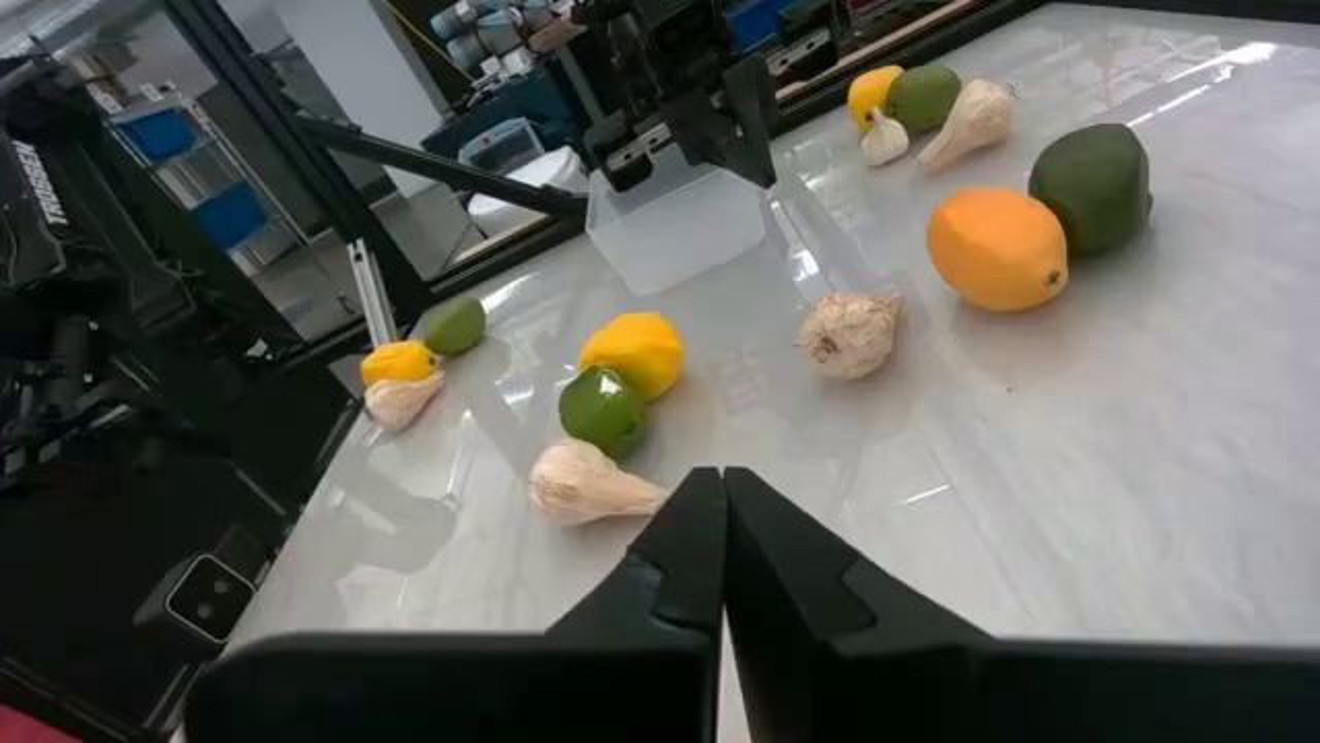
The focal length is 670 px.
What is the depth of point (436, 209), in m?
3.773
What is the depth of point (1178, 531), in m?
0.200
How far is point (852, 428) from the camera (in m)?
0.299
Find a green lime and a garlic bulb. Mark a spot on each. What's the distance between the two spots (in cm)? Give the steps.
Green lime: pixel (603, 405), depth ≈ 34.5 cm
Garlic bulb: pixel (978, 122), depth ≈ 43.4 cm
Difference across the image ≈ 29.6 cm
Depth difference = 43.4 − 34.5 = 8.9 cm
Straight-line distance = √(difference across the image² + depth difference²) = √(29.6² + 8.9²) = 30.9 cm
